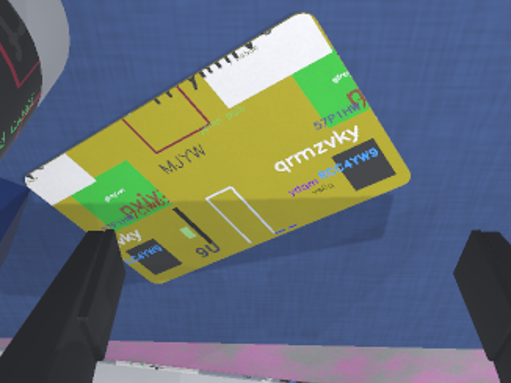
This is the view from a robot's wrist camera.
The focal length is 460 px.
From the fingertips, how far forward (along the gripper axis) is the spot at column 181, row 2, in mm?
16 millimetres.
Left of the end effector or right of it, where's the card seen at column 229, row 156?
Left.
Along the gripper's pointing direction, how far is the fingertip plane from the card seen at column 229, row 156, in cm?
1.5 centimetres.
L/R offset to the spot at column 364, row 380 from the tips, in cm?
3.5 centimetres right.
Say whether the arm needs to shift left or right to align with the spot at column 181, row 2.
Left.
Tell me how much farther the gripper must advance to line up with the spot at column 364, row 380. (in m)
0.014 metres.
